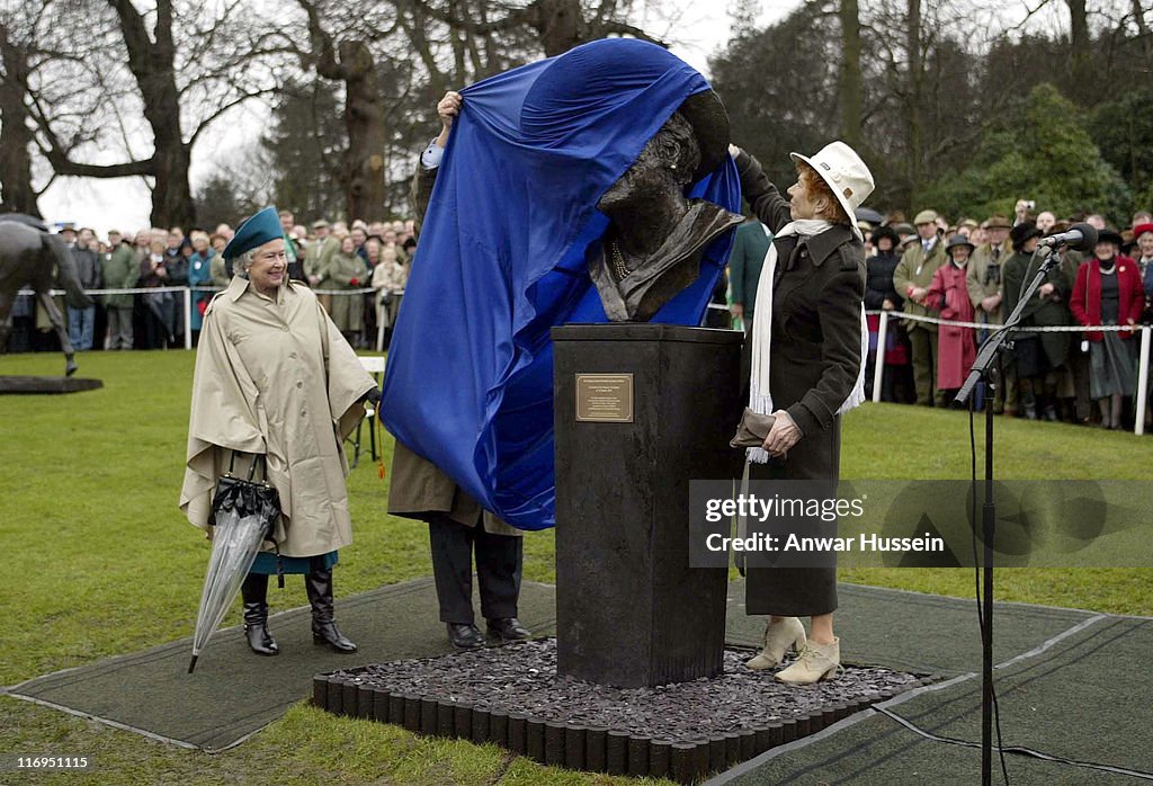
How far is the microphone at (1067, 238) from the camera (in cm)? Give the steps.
Edges: (1042, 238), (1097, 239)
Physical size parallel to the image plane ≈ 16.2 cm
Size in the image = √((1097 - 1042)² + (239 - 238)²) = 55 px
Focal length ≈ 1380 px
Distance = focal length · physical size / size in the image = 1380 · 16.2 / 55 = 406.5 cm
